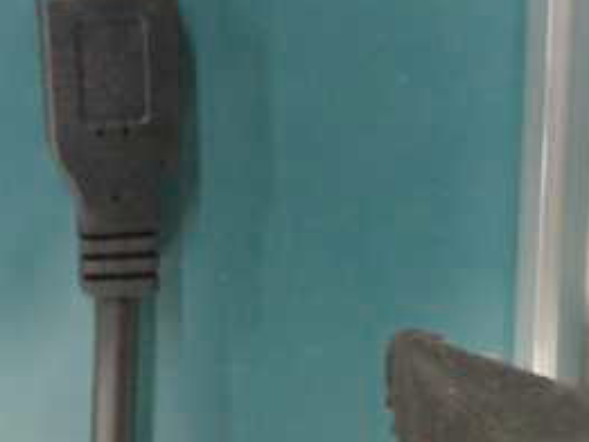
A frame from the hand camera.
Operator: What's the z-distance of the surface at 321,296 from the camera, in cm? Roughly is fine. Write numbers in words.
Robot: Eighteen centimetres.
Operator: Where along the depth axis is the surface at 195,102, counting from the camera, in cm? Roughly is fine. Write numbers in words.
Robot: Seventeen centimetres.
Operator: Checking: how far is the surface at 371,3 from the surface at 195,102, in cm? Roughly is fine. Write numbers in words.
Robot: Two centimetres.
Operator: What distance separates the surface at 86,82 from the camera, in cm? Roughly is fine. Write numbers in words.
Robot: Sixteen centimetres.
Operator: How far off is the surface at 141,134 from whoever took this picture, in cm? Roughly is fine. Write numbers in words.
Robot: Seventeen centimetres.
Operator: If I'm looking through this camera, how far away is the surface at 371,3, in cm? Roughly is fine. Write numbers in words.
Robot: Seventeen centimetres.
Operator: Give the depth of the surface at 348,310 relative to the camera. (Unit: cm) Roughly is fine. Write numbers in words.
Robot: Eighteen centimetres.
